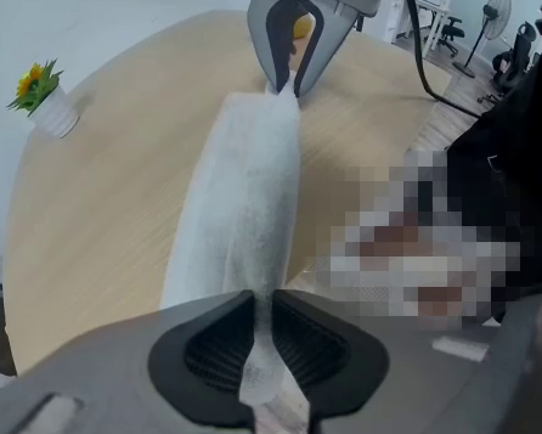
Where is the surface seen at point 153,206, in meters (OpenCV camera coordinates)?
(-0.119, -0.010, 0.166)

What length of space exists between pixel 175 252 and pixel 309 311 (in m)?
0.120

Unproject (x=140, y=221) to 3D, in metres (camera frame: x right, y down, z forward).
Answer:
(-0.131, 0.007, 0.160)

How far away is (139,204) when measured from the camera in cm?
16.7

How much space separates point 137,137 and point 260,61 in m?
0.195

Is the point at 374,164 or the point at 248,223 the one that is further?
the point at 374,164

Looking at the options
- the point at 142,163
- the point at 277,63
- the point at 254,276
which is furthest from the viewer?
the point at 142,163

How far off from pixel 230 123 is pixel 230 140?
0.029 meters

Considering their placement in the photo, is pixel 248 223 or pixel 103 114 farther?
pixel 103 114

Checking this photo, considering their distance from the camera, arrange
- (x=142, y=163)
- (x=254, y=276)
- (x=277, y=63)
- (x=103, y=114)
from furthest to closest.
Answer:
(x=103, y=114) → (x=142, y=163) → (x=277, y=63) → (x=254, y=276)

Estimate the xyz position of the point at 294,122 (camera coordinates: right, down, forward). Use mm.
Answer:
(25, -95, 169)

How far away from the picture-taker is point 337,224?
5.85 inches

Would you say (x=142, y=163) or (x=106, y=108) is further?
(x=106, y=108)

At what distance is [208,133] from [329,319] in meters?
0.214

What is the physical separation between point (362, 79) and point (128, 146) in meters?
0.360

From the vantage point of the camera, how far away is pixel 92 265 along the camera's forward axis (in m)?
0.145

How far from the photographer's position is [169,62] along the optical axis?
303mm

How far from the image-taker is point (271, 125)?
6.68 inches

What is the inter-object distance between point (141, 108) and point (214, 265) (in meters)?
0.299

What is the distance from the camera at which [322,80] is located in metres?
0.221

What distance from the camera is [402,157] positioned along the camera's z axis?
0.552ft

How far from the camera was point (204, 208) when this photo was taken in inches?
5.97

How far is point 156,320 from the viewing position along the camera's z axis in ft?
0.212
